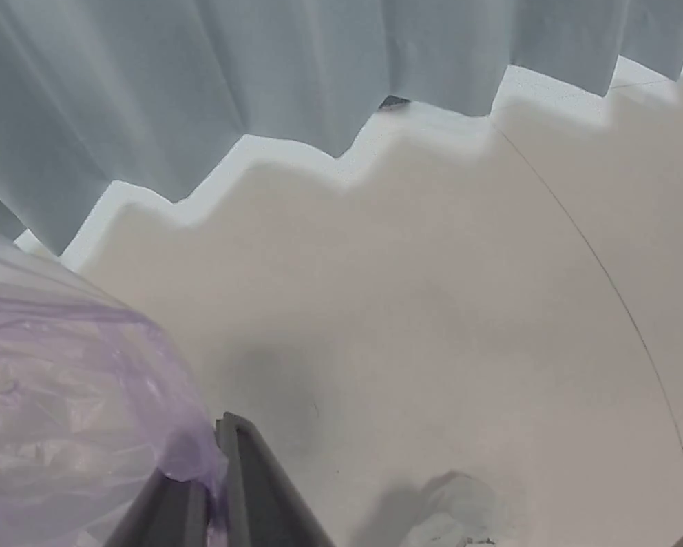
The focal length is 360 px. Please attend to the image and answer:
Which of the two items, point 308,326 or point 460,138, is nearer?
point 308,326

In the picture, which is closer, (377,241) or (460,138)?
(377,241)

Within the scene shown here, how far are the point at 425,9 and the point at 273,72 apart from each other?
0.177 meters

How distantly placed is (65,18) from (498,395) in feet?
1.552

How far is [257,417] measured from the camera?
0.288 meters

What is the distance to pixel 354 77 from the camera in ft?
1.149

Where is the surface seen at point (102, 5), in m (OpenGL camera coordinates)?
(-0.184, 0.230, -0.202)

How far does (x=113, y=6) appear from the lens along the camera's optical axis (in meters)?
0.211

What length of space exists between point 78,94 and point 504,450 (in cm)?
52.4

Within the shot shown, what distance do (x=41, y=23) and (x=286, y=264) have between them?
34.8 cm

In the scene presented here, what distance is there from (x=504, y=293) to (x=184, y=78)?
1.244 feet

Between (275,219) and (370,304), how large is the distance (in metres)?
0.145

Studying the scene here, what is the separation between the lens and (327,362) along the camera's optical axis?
1.017ft

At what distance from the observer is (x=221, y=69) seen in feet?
1.150

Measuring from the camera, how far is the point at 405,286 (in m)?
0.345

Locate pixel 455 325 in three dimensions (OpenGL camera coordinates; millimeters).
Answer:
(101, -45, -321)

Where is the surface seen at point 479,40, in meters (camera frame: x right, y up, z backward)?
(0.159, 0.232, -0.335)

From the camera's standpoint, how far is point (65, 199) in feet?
1.147

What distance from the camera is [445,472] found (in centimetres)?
25.3

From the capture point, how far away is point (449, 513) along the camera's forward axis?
223mm

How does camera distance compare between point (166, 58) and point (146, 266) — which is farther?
point (146, 266)
